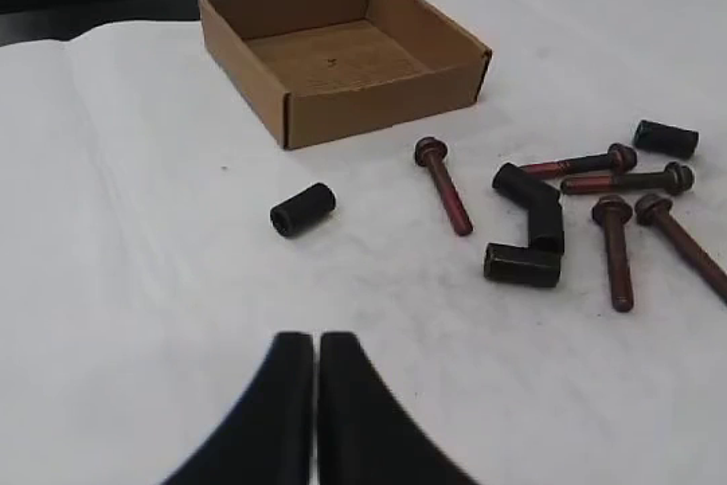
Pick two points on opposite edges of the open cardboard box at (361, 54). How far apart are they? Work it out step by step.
Actual size: about 17.4 cm
Edge pixels: (227, 75), (476, 37)
Size in pixels = sqrt((476 - 227)^2 + (75 - 37)^2) = 252 px
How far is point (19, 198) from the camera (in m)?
0.370
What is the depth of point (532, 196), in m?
0.369
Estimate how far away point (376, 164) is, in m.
0.407
